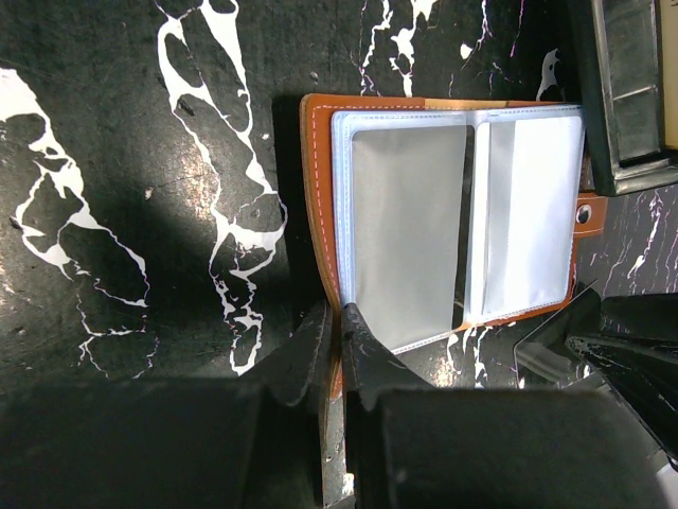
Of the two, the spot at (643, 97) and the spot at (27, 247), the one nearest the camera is the spot at (27, 247).
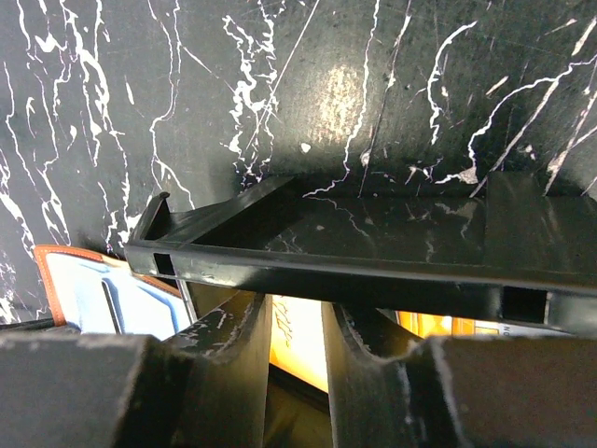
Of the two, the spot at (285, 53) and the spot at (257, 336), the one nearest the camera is the spot at (257, 336).
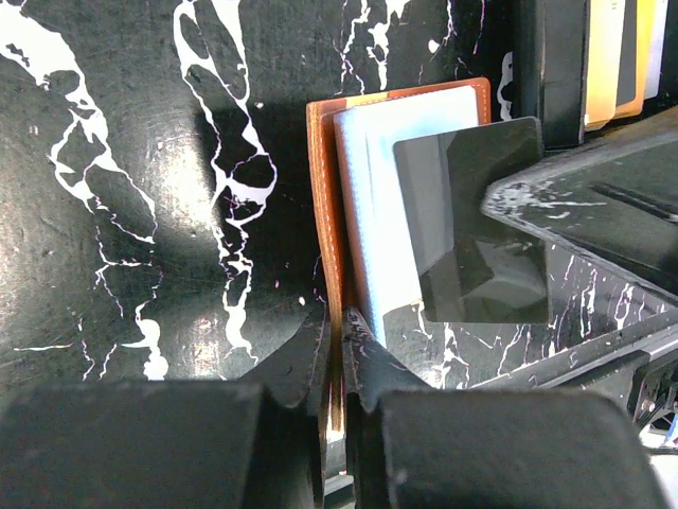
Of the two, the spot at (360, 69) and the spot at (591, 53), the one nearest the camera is the spot at (360, 69).
